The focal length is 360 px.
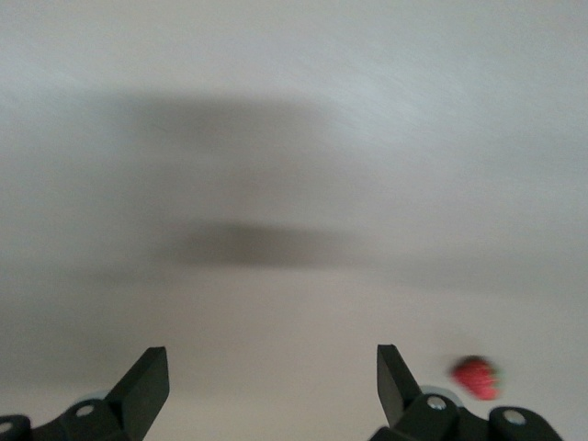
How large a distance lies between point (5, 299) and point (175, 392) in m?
0.168

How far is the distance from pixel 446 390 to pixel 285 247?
7.90 inches

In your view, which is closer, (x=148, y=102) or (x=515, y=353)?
(x=148, y=102)

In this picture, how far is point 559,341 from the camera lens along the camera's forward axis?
306 mm

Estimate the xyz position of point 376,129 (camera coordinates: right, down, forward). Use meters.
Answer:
(0.057, -0.067, 0.255)

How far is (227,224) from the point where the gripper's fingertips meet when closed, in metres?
0.137

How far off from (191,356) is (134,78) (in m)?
0.233

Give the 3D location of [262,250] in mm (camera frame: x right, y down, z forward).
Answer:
(-27, 23, 286)

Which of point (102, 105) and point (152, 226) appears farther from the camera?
point (152, 226)

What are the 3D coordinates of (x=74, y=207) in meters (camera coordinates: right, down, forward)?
(-0.174, -0.012, 0.278)

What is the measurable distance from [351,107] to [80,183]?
0.212 metres

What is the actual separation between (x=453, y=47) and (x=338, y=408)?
1.036ft

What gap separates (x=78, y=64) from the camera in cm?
24.6

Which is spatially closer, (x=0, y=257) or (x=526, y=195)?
(x=526, y=195)

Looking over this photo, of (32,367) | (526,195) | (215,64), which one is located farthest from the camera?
(32,367)

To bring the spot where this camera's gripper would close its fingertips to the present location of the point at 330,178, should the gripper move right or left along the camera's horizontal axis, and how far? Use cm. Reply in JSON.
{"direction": "right", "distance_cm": 3.6}

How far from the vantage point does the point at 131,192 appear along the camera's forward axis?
273 millimetres

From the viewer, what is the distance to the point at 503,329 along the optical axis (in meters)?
0.303

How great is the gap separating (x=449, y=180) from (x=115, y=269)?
0.904ft

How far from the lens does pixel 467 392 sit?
1.064 ft

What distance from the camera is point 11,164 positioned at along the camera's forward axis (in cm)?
26.8

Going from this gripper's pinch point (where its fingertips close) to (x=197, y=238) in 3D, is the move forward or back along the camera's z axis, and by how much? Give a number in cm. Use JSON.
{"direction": "forward", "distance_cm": 12.0}

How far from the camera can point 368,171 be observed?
10.42 inches

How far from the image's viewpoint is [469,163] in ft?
0.856

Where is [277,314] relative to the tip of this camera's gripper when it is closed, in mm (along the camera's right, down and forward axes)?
(-5, 19, 140)

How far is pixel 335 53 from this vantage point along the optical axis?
24.1 centimetres

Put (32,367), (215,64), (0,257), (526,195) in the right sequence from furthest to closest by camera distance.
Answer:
(32,367), (0,257), (526,195), (215,64)
